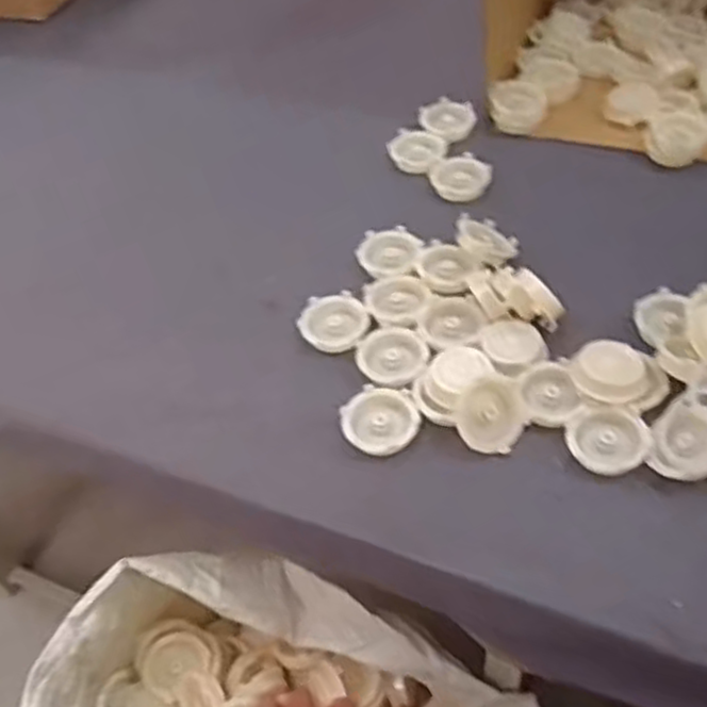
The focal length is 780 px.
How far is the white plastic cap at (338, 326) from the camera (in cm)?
67.6
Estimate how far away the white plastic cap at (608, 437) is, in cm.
58.0
